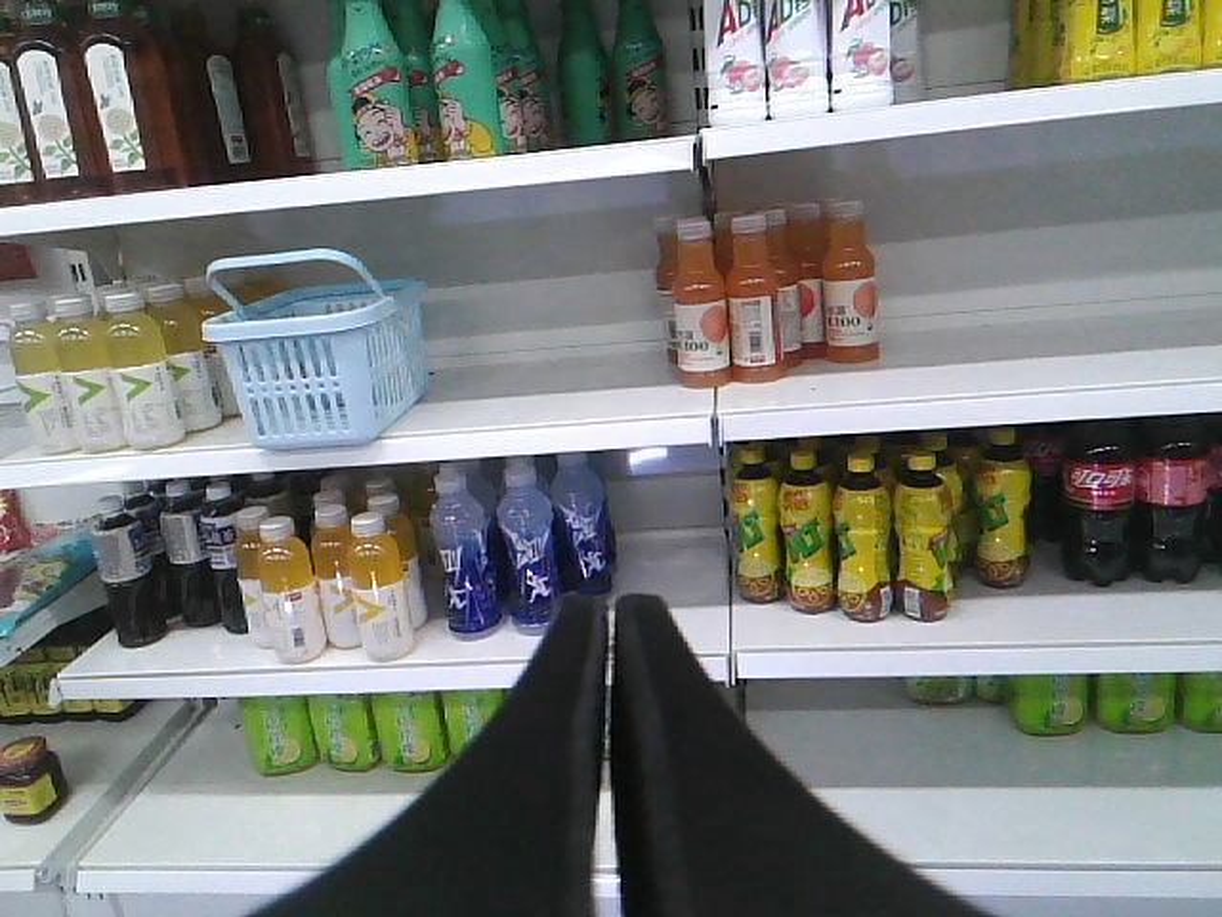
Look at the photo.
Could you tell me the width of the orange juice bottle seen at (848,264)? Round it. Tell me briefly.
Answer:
6cm wide.
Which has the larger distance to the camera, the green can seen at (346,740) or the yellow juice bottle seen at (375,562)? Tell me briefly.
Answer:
The green can is more distant.
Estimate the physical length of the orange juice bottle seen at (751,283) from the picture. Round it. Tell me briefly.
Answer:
Somewhere around 19cm.
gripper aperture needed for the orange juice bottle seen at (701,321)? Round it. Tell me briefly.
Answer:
My estimate is 6cm.
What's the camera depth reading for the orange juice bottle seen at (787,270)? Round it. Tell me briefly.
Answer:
Depth: 114cm.
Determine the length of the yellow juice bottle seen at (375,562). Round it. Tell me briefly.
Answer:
19cm or so.
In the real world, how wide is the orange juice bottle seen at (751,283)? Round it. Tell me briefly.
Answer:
My estimate is 6cm.
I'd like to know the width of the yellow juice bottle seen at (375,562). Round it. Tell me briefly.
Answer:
Close to 6cm.
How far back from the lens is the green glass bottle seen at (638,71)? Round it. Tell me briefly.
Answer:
Approximately 119cm.
